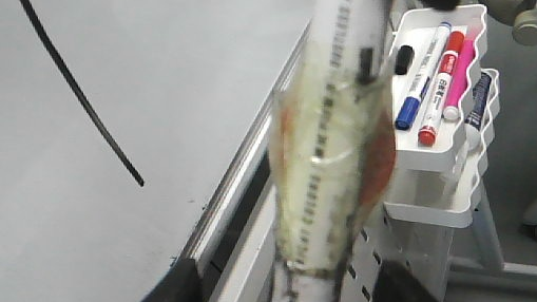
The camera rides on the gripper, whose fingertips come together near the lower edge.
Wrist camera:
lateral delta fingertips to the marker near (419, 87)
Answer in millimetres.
right: 132 mm
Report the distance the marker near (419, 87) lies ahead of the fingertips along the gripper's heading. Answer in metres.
0.388 m
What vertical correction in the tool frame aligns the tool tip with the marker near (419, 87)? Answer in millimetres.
down: 48 mm
